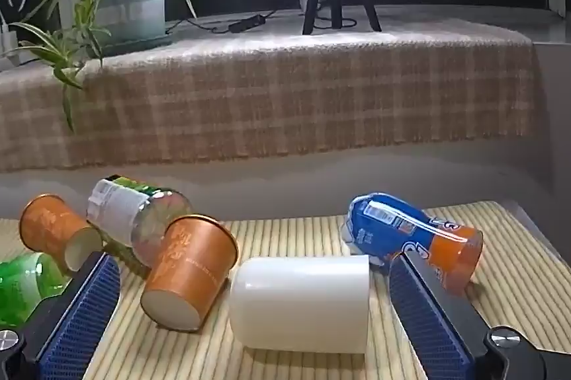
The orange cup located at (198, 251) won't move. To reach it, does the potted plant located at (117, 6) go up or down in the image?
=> down
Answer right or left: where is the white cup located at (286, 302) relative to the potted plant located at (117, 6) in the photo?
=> right
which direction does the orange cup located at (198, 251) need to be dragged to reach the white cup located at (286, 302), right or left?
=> right
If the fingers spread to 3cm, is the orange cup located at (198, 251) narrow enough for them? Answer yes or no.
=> no
